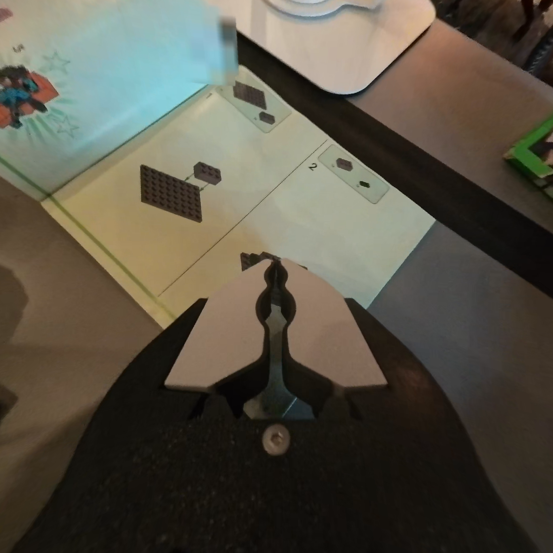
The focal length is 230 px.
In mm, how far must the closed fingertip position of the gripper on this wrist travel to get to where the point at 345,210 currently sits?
64

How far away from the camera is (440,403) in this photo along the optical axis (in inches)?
2.35

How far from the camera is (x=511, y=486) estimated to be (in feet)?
0.416

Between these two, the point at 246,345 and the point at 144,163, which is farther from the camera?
the point at 144,163

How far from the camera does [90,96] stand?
5.60 inches

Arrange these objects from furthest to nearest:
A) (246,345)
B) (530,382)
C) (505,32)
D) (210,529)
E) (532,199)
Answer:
(505,32) > (532,199) > (530,382) > (246,345) > (210,529)

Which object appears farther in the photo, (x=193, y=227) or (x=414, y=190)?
(x=414, y=190)

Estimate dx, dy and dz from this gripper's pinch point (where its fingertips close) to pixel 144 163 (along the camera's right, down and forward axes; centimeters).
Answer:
(-9.1, -6.9, 1.6)

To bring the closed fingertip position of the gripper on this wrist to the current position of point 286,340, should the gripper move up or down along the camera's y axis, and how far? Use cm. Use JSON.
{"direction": "down", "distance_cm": 3.0}

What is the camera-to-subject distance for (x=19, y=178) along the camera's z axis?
0.444ft

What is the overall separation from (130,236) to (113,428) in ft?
0.403

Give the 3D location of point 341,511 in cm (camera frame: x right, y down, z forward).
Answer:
(1.1, 4.1, 4.0)

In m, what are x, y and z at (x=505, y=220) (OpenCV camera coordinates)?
(0.170, -0.042, 0.172)

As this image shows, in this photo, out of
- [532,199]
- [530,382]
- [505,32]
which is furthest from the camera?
[505,32]

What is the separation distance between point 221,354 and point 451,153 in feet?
0.750

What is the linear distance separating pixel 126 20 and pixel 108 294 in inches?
6.78

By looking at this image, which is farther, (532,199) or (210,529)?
(532,199)

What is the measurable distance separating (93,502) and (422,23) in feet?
1.220

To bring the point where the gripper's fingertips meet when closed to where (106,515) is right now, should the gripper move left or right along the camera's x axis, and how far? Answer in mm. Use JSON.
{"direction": "left", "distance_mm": 30}

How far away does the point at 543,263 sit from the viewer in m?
0.164

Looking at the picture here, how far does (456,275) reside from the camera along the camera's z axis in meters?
0.158

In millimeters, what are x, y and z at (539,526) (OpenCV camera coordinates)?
(139, 132, 123)

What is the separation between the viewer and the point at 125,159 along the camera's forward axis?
15.9 cm

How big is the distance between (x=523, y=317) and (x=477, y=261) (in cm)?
4.5

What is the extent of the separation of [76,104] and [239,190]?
0.350ft

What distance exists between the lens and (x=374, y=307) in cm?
14.8

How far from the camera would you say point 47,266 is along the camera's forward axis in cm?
14.3
